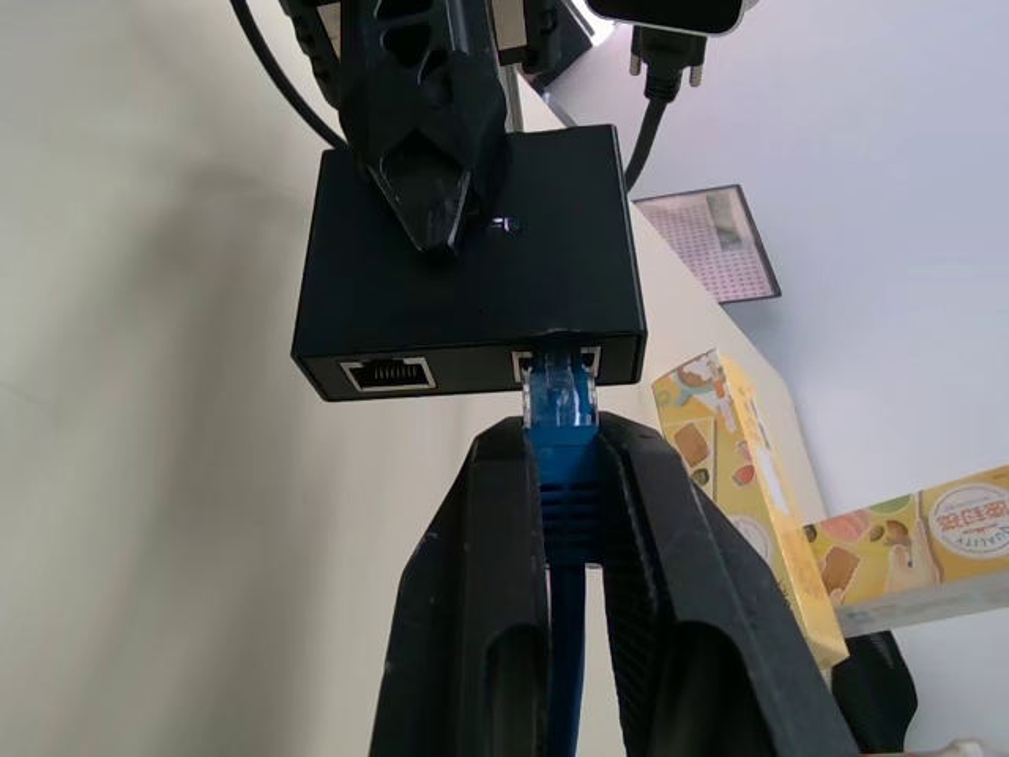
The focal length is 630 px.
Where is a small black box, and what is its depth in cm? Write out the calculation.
Location: (394, 322)
Edges: (304, 273), (632, 253)
Span in pixels = √((632 − 304)² + (273 − 253)²) = 329 px
Physical span ≈ 6.0 cm
Depth = focal length × physical span ÷ span in pixels = 630 × 6.0 ÷ 329 = 11.5 cm
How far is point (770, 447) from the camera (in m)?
0.44
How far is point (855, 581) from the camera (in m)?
0.39
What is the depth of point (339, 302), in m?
0.11
